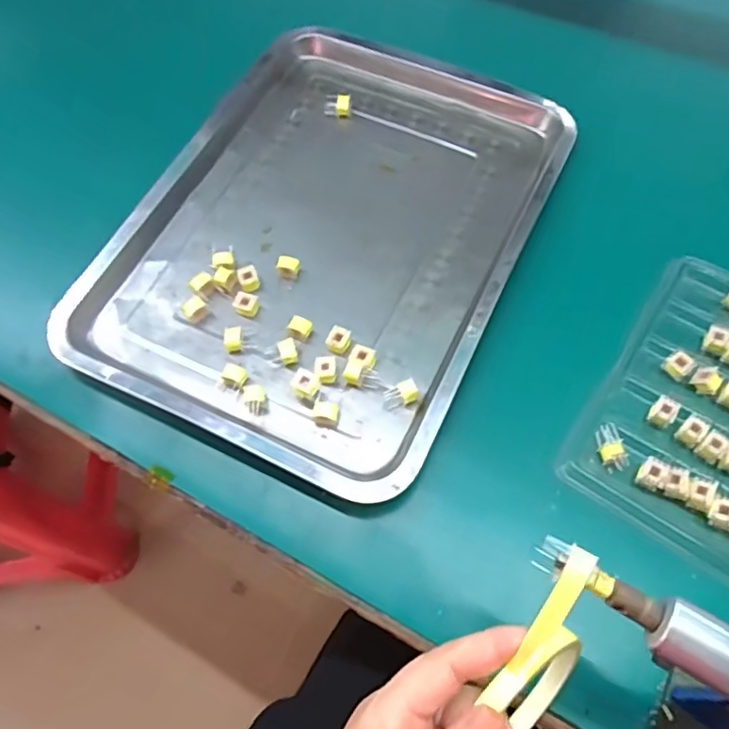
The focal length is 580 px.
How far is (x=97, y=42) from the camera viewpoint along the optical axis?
1.104 metres

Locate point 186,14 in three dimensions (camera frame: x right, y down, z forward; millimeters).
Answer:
(-370, -725, 1200)

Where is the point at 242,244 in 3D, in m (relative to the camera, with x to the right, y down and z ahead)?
(-0.099, -0.098, 0.470)

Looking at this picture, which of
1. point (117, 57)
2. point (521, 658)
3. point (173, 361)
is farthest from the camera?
point (117, 57)

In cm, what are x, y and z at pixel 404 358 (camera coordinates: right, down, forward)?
(2.9, -0.4, 41.8)

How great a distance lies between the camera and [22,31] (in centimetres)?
100.9

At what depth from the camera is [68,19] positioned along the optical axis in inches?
41.82

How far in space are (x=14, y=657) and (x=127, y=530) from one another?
0.280m

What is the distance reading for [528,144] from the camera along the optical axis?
0.502m

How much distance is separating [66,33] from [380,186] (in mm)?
927

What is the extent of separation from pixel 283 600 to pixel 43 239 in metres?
0.838

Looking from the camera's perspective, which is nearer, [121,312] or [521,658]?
[521,658]

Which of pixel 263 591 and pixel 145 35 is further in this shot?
pixel 145 35

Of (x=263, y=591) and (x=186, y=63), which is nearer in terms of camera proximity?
(x=263, y=591)

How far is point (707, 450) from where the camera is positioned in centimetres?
36.7

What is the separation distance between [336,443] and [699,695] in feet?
0.810

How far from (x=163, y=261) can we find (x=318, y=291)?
129mm

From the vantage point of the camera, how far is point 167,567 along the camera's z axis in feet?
3.390

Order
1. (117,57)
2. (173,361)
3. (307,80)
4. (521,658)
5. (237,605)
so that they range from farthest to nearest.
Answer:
(117,57) > (237,605) > (307,80) > (173,361) > (521,658)

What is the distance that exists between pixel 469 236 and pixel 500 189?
5.5cm

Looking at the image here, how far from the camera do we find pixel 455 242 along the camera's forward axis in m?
0.463

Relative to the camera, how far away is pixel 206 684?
101.5cm

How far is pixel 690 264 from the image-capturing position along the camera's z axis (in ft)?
1.421
